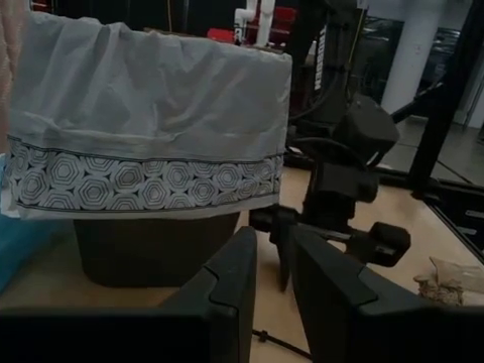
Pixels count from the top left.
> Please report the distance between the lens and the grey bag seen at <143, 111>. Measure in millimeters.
The depth is 222 mm.
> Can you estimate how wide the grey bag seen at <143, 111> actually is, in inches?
About 5.0 in.
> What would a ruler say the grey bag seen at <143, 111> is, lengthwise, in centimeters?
It comes to about 19.8 cm.
